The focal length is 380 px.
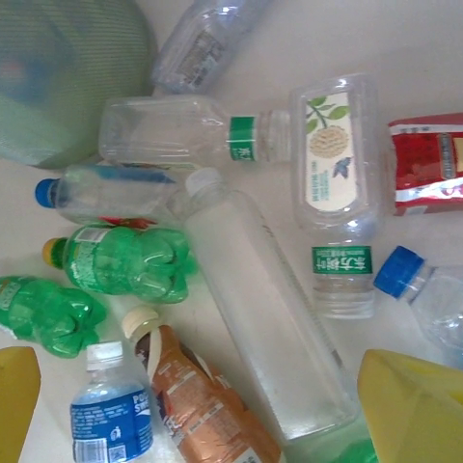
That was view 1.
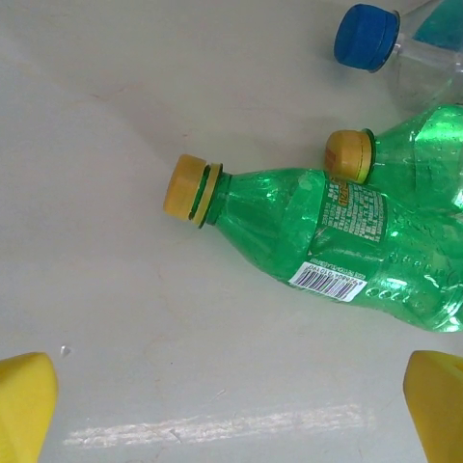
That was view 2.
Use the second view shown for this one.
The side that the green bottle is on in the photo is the right.
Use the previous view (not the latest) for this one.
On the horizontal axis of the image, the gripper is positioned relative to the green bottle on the right.
